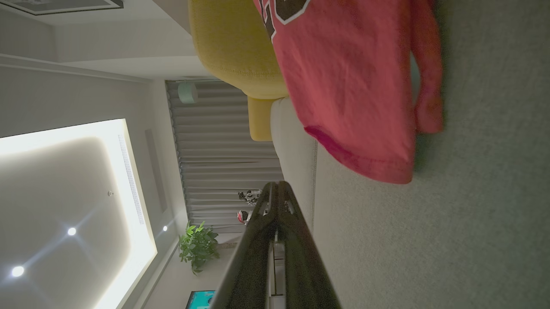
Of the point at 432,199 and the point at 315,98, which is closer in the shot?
the point at 432,199

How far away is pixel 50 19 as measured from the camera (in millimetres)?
1553

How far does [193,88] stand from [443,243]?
378.2 cm

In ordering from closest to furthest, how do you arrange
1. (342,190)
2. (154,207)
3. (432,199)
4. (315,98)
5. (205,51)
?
1. (432,199)
2. (315,98)
3. (342,190)
4. (205,51)
5. (154,207)

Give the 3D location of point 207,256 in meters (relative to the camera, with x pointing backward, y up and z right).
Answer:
(-3.575, -1.444, -1.155)

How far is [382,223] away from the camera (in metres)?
0.201

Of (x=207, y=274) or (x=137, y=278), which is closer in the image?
(x=137, y=278)

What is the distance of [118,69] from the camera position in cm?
228.5

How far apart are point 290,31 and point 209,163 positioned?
400.5 cm

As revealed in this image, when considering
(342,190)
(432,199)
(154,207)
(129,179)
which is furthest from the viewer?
(154,207)

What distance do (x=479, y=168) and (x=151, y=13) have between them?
226.7cm

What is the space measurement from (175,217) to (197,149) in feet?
4.629

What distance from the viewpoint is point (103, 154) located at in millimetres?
2491

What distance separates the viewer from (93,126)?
2360 mm

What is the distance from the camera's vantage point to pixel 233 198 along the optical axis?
4.221 m

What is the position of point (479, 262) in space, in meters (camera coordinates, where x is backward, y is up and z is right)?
(-0.118, -0.053, 0.119)

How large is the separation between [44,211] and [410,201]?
96.39 inches

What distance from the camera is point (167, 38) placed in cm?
175.1

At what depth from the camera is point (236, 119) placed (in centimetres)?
382.6

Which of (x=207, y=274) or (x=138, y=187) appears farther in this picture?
(x=207, y=274)

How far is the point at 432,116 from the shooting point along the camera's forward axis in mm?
131

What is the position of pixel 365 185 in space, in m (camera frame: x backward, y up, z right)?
(-0.226, -0.015, 0.096)
